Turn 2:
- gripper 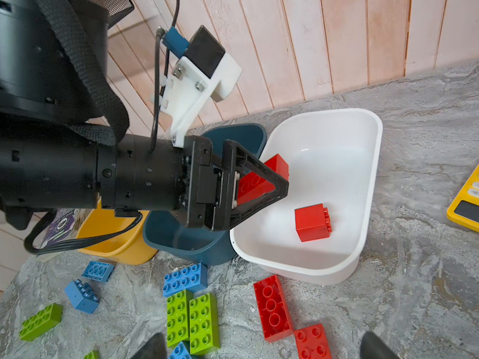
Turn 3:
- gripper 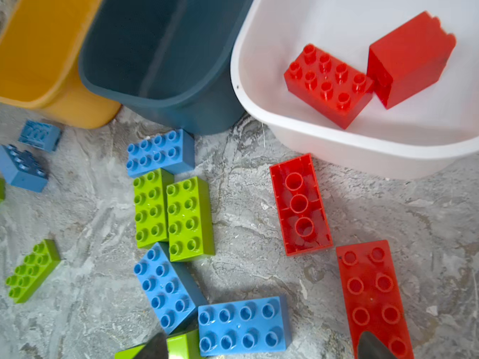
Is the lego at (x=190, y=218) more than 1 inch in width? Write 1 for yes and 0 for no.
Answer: 1
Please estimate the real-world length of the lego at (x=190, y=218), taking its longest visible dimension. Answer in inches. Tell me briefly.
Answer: 2.5 inches end to end.
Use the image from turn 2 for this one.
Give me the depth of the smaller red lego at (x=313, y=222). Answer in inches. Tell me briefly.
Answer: 12.0 inches, roughly.
